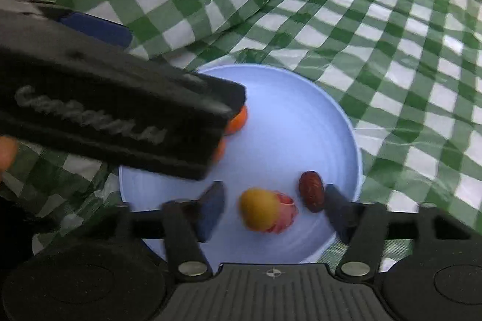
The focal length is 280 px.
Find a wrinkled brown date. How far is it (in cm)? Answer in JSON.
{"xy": [310, 187], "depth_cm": 20.8}
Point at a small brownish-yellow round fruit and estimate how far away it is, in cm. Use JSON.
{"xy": [259, 205], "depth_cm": 18.2}
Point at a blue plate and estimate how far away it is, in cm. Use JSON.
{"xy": [296, 130], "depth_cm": 25.0}
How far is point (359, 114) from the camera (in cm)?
27.0
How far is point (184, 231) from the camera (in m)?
0.074
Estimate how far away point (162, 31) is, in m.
0.249
